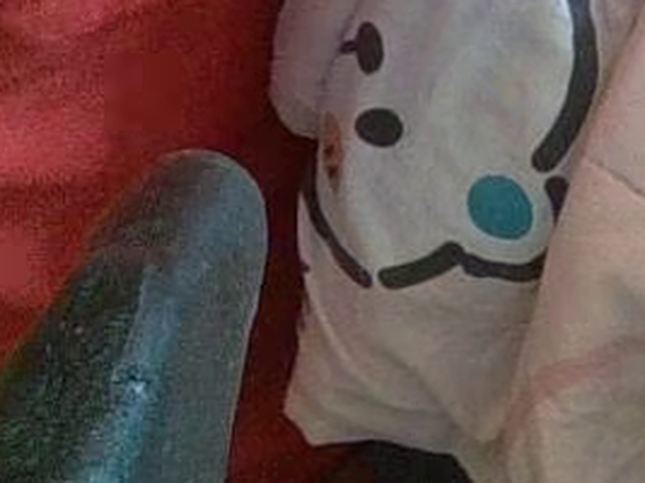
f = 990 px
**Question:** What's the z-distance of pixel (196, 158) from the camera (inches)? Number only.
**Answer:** 4.0

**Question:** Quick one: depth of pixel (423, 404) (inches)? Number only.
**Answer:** 18.2

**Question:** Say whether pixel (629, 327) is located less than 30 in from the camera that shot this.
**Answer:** Yes.

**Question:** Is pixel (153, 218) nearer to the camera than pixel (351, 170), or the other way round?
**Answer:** pixel (153, 218)

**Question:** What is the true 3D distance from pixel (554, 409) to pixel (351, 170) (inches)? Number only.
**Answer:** 5.2

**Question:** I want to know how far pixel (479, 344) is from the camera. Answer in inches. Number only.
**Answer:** 16.6

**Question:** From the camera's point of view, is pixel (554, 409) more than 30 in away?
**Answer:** No.

